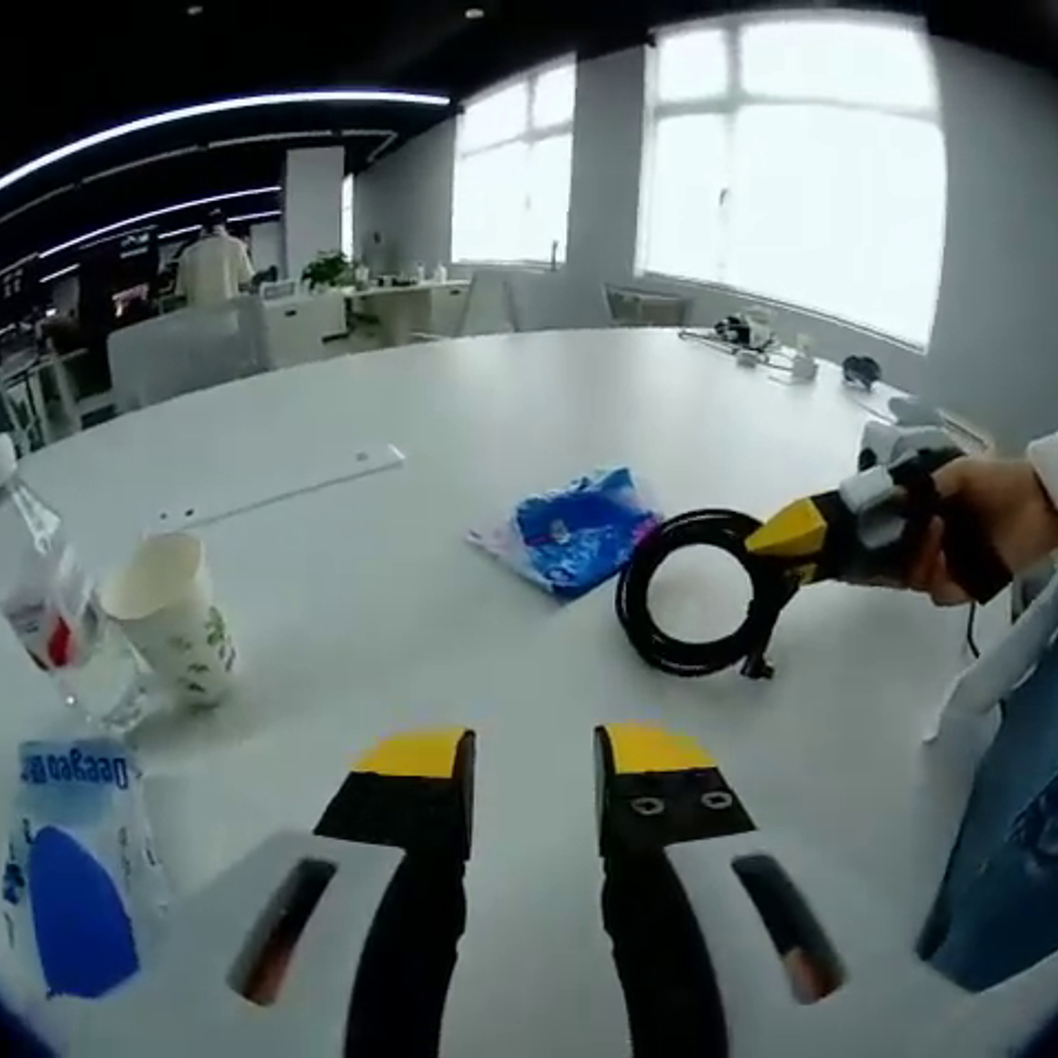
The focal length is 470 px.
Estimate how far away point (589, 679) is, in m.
0.248
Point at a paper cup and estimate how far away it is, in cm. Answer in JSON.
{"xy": [155, 596], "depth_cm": 16.5}
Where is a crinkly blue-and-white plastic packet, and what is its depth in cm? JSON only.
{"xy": [567, 538], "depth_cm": 34.5}
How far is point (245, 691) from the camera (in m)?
0.219
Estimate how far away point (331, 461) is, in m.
0.466
